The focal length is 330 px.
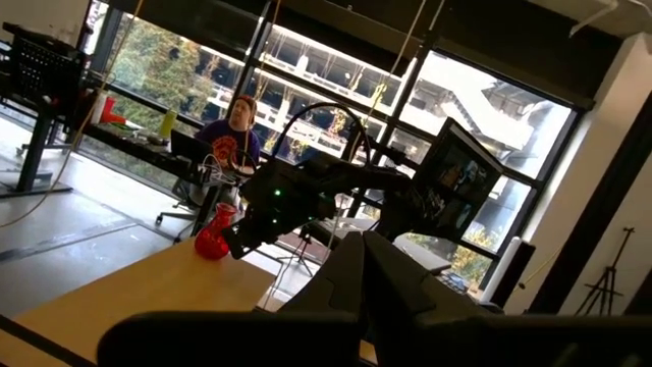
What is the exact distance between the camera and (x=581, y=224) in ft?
1.985

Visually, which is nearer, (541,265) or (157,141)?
(157,141)

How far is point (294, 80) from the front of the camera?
132.33 inches

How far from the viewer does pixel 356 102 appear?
334.5 centimetres

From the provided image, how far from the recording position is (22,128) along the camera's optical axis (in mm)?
3476

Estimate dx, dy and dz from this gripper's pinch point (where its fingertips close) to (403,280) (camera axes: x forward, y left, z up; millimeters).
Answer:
(-39, -6, -1)

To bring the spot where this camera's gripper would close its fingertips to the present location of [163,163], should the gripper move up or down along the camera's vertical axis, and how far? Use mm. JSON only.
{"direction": "up", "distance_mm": 160}

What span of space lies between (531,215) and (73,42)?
4.855 metres

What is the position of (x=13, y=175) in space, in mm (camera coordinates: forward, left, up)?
(2606, 2517, 88)

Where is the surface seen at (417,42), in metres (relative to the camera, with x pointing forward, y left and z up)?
(3.165, -0.849, 1.394)

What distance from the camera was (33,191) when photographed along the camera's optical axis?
256.3 cm

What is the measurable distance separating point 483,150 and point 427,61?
2431mm

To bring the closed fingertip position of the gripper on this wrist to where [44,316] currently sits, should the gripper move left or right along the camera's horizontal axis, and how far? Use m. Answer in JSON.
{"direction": "left", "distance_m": 0.318}

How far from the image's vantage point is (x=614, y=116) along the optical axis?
285.5 cm

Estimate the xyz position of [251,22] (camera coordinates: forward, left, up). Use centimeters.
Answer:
(330.6, 78.6, 165.2)

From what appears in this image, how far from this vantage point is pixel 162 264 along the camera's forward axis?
54.6 cm

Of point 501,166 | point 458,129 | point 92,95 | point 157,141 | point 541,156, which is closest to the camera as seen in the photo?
point 458,129

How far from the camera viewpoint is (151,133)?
8.152 ft

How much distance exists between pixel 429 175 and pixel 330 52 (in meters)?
2.671

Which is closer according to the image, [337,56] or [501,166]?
[501,166]

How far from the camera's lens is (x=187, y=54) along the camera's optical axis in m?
3.404

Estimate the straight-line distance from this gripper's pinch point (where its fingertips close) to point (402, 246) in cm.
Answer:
131.8

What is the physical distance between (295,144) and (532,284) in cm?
252.0

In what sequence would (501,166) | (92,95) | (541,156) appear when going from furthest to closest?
(541,156)
(92,95)
(501,166)

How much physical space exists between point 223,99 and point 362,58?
148.4 centimetres

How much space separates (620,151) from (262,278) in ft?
2.296

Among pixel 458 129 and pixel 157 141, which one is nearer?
pixel 458 129
